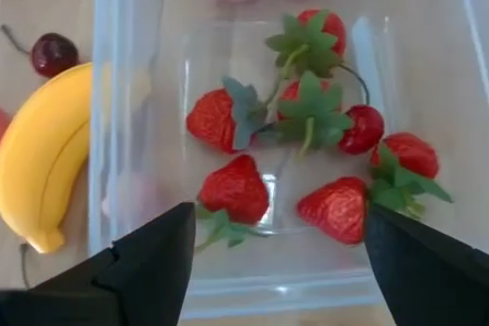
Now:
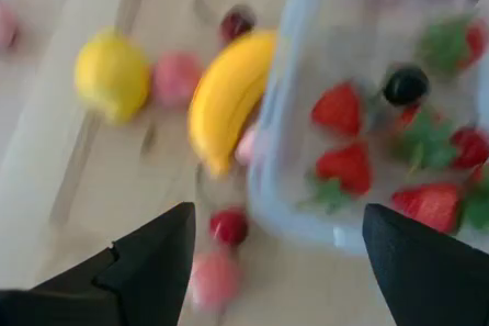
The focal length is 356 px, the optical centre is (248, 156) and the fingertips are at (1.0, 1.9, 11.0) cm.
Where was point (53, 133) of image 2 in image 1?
out of view
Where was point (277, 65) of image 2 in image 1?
[99, 107]
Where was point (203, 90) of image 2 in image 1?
[3, 150]
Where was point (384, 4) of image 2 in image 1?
[237, 2]
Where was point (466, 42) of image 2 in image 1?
[326, 33]
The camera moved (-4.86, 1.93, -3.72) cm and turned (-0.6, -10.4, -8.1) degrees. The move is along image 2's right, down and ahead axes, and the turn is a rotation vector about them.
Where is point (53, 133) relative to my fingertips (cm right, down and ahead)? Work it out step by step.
Match in image 1: out of view, so can't triangulate
Estimated depth: about 23.4 cm
Right of the camera: about -13.0 cm
Down from the camera: about -1.5 cm
From the fingertips = (right, down, depth) - fingertips = (-13.0, -1.5, 23.4) - (1.0, 1.9, 11.0) = (-14.0, -3.4, 12.4) cm
Between the fingers? no
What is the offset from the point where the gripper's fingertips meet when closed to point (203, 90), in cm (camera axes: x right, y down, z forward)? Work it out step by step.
Match in image 1: (3, 150)
Lens distortion: small
With the camera's turn undone = (3, 150) rotated by (0.6, 10.4, 8.1) degrees = (91, 120)
Disparity in x = 91 - 203 = -112 px
Pixels from centre = 91 - 248 = -157 px
Depth = (focal length * move right - pixels from centre * move ahead) / disparity = (356 * (-4.86) - (-157) * (-3.72)) / (-112) = (-1730.16 - 584.04) / (-112) = -2314.2 / (-112) = 20.7 cm
Right of the camera = (x - centre x) * depth / focal length = (203 - 248) * 20.7 / 356 = -2.6 cm
Down from the camera = (y - centre y) * depth / focal length = (90 - 156) * 20.7 / 356 = -3.8 cm
From the fingertips = (right, down, depth) - fingertips = (-2.6, -3.8, 20.7) - (1.0, 1.9, 11.0) = (-3.6, -5.7, 9.7) cm
Between the fingers? no
